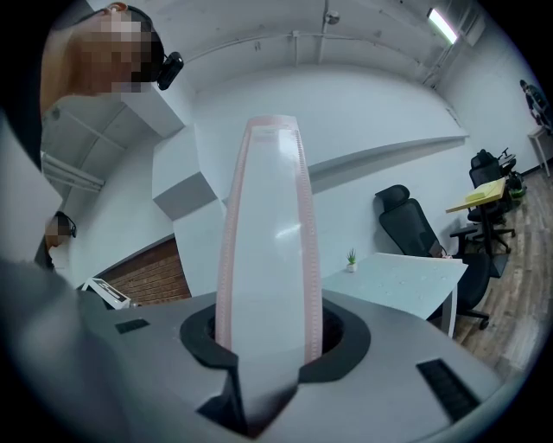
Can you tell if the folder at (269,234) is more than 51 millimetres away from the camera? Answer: Yep.
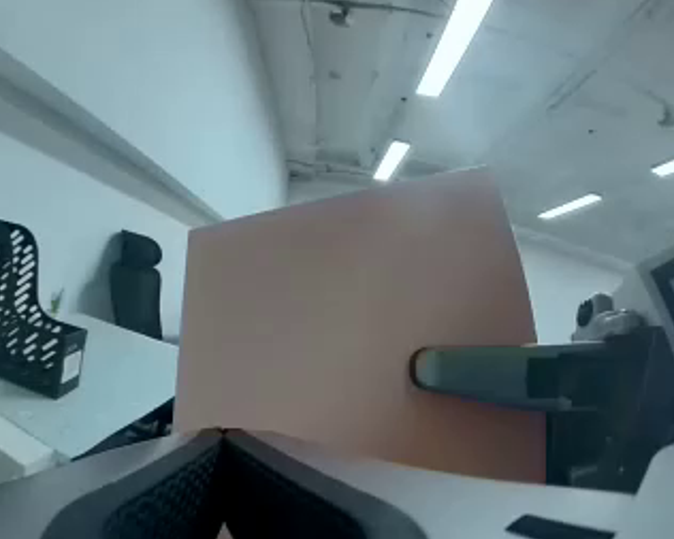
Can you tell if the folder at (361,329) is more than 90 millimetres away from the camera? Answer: Yep.
